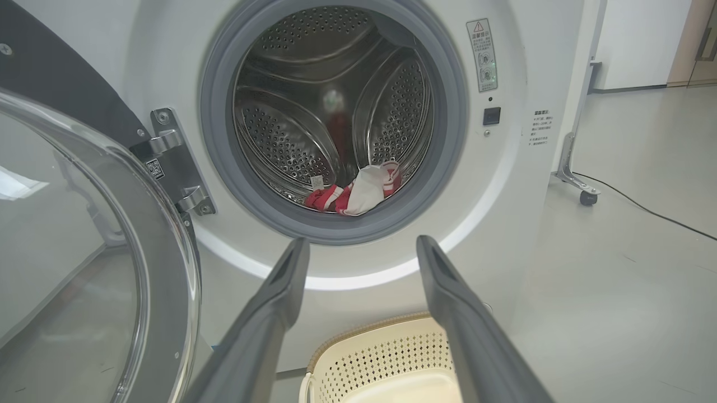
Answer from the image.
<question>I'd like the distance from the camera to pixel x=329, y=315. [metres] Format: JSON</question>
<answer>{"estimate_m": 0.453}</answer>
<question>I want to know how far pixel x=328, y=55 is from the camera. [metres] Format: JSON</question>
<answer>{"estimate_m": 0.556}</answer>
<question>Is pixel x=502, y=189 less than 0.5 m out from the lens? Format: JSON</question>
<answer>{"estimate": true}</answer>
